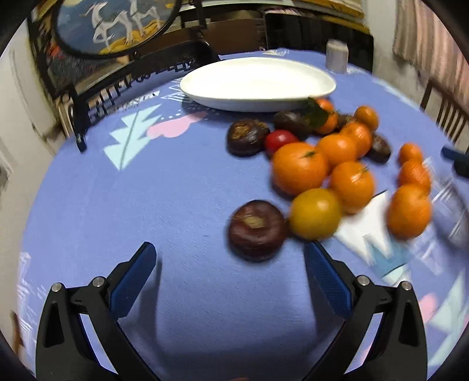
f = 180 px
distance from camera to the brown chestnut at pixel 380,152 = 14.4 cm
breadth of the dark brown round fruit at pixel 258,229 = 3.8 cm
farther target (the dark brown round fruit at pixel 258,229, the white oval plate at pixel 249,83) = the white oval plate
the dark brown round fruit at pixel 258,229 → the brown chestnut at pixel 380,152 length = 16.3 cm
